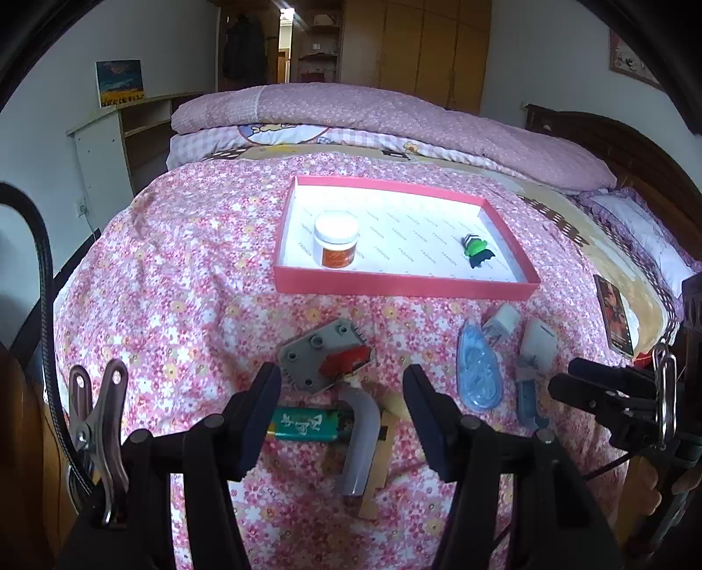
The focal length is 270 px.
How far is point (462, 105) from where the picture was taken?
221.3 centimetres

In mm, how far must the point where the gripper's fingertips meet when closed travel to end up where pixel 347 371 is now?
56

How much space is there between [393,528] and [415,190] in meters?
0.373

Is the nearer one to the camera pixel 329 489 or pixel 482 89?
pixel 329 489

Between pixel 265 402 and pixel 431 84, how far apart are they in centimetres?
323.9

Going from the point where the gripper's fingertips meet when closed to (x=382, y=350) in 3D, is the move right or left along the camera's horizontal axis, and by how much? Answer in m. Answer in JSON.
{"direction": "right", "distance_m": 0.034}

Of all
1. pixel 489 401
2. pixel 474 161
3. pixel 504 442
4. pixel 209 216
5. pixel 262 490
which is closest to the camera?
pixel 504 442

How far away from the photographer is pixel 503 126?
796 mm

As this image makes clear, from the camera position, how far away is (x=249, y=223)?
297 millimetres

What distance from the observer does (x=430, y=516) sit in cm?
12.9

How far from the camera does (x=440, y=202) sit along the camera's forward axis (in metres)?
0.348

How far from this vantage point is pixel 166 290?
21.7 centimetres

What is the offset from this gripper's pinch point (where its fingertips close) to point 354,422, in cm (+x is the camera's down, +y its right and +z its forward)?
(3.9, 0.9, 2.1)

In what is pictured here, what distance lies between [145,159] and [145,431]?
5.014 feet

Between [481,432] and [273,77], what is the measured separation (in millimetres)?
3296

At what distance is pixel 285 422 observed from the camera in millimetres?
158

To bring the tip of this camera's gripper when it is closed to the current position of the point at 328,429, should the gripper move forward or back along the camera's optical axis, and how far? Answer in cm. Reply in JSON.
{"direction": "forward", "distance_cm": 2.8}

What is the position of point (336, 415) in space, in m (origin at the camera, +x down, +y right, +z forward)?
(0.076, -0.002, 0.165)

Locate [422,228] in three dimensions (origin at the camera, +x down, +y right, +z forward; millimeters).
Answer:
(-89, 103, 317)

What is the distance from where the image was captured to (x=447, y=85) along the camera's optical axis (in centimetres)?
205.9

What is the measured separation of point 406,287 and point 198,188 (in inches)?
15.98

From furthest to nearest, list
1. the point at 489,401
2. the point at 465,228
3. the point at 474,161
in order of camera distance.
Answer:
the point at 474,161 → the point at 465,228 → the point at 489,401

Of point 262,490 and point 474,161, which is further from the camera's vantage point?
point 474,161

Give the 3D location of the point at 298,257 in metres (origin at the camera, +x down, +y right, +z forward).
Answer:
(-0.042, -0.041, 0.262)

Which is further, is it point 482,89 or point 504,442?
point 482,89

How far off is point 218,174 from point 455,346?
18.71 inches

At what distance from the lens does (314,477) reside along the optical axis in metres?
0.146
